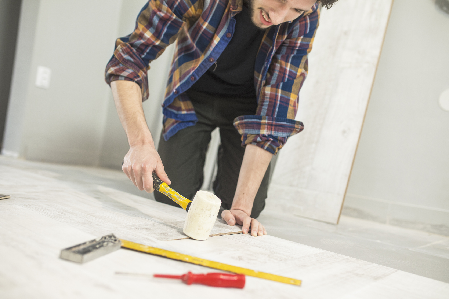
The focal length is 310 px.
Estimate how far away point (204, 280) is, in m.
0.560
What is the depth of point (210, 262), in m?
0.661
